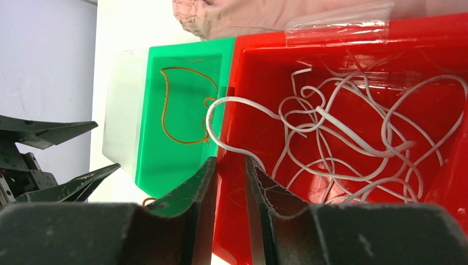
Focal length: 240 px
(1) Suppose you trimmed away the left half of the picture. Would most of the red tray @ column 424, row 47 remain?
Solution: yes
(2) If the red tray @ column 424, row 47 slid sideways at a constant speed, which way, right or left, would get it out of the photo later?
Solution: left
